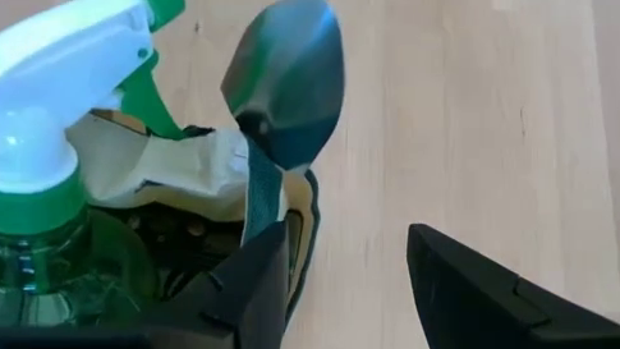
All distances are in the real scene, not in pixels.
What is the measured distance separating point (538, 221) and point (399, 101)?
137 millimetres

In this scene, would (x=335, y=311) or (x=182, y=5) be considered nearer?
(x=182, y=5)

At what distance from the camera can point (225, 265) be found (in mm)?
79

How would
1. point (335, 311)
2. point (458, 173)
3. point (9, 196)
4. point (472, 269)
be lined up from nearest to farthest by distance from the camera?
point (472, 269) < point (9, 196) < point (335, 311) < point (458, 173)

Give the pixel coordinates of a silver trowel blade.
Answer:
(288, 72)

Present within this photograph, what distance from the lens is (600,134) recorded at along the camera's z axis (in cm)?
32.8

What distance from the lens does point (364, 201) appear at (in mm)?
289

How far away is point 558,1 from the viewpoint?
347 mm

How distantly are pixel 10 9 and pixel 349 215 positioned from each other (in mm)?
267

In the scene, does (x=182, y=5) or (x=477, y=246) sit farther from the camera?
(x=477, y=246)

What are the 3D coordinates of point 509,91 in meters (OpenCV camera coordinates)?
(0.157, -0.065, 0.323)

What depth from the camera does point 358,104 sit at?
0.30m

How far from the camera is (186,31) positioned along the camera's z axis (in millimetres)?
292

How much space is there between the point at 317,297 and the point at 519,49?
253 millimetres

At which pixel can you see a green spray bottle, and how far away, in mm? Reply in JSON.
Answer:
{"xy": [28, 200], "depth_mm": 122}

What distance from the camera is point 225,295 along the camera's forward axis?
0.07m

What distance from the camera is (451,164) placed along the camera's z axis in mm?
304

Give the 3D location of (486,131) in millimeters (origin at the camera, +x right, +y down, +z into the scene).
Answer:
(134, -33, 314)

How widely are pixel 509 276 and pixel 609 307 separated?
0.30 metres
